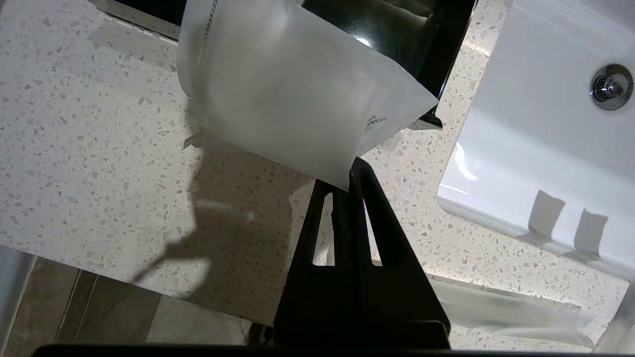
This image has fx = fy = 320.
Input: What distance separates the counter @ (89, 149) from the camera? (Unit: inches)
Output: 8.6in
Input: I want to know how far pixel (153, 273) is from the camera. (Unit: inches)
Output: 9.1in
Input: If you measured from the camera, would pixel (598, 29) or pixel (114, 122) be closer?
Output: pixel (114, 122)
